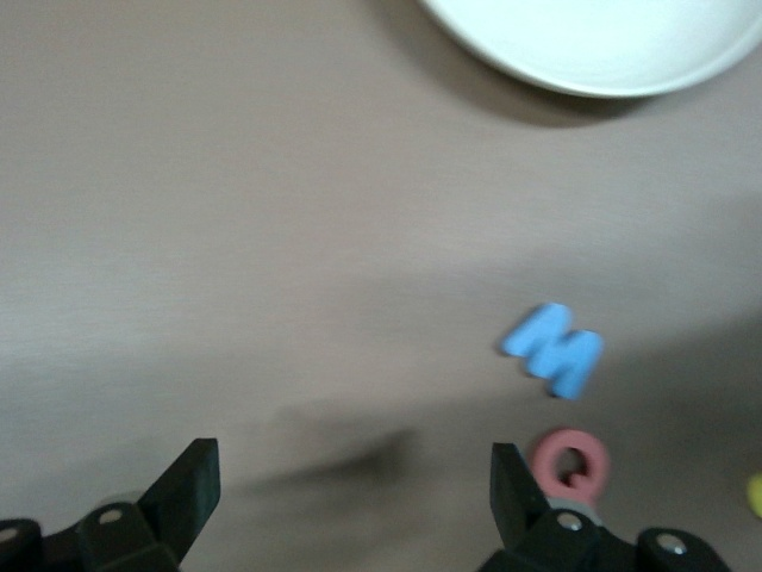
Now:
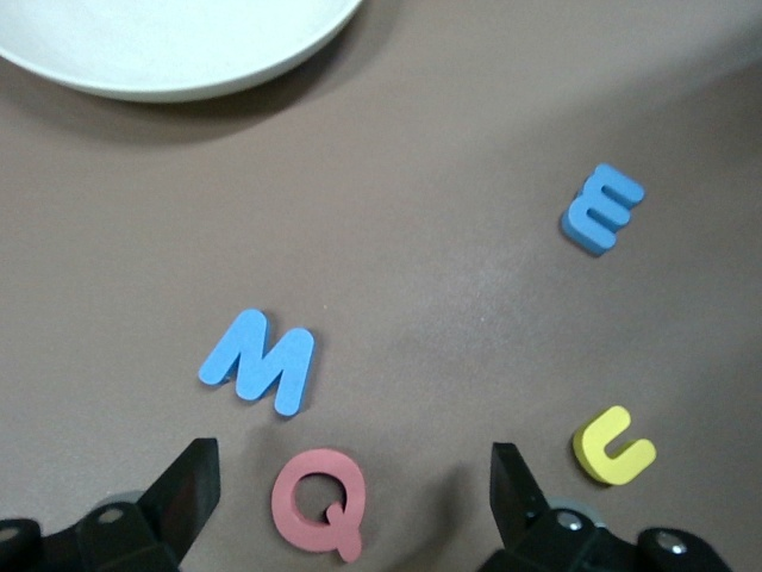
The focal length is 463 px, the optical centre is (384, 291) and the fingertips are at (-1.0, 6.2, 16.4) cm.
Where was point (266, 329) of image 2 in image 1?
[571, 326]
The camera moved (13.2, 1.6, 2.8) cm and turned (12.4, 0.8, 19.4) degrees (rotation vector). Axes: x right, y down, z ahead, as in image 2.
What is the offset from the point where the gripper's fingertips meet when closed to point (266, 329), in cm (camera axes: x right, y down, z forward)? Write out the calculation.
In image 1: (571, 326)
Lens distortion: small
Without the rotation = (571, 326) rotated by (-12.4, -0.8, -19.4) degrees = (586, 362)
Parallax in x = 586 − 266 = 320 px
Pixels from centre = 586 − 384 = 202 px
Depth = (focal length × move right − pixels from centre × move ahead) ÷ parallax = (463 × 13.2 − 202 × 2.8) ÷ 320 = (6111.6 − 565.6) ÷ 320 = 5546 ÷ 320 = 17.3 cm
Right of the camera = (x − centre x) × depth ÷ focal length = (266 − 384) × 17.3 ÷ 463 = -4.4 cm
Down from the camera = (y − centre y) × depth ÷ focal length = (329 − 291) × 17.3 ÷ 463 = 1.4 cm
From the fingertips = (right, down, depth) − fingertips = (-4.4, 1.4, 17.3) − (-1.0, 6.2, 16.4) = (-3.4, -4.8, 0.9) cm
If I closed now, would that point be between the fingertips? no
